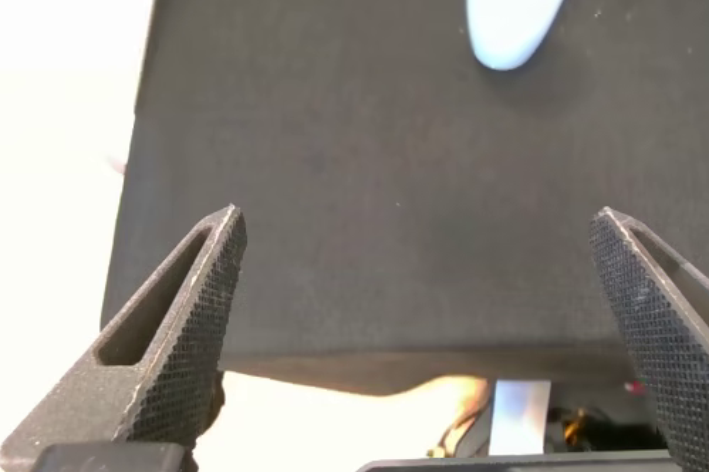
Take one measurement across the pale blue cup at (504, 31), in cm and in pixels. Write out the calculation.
Physical size: about 6.1 cm
Opposite edges: (468, 31), (547, 31)
Size in pixels = 547 - 468 = 79 px
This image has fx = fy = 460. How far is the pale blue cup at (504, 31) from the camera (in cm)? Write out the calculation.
Depth = focal length * physical size / size in pixels = 460 * 6.1 / 79 = 35.5 cm
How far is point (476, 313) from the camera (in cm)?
32.8
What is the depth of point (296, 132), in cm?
40.0
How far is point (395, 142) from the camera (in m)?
0.385
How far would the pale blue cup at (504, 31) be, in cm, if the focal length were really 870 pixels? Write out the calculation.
Depth = focal length * physical size / size in pixels = 870 * 6.1 / 79 = 67.2 cm
